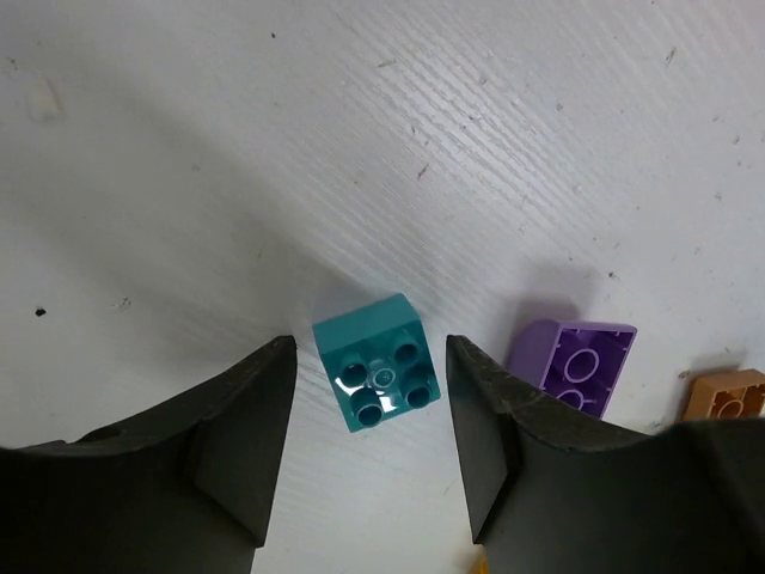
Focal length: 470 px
Input: In 3D, how far are the fingertips from the brown brick seen at x=723, y=395?
Options: 0.165 meters | 0.467 meters | 0.331 meters | 0.234 meters
Output: 0.165 meters
Input: Left of the end effector or right of it, where's the purple brick seen at x=574, y=365?
Options: left | right
Output: right
Input: Give the horizontal offset in the image from the fingertips to the teal brick seen at x=378, y=378.
Output: right: 0.004 meters
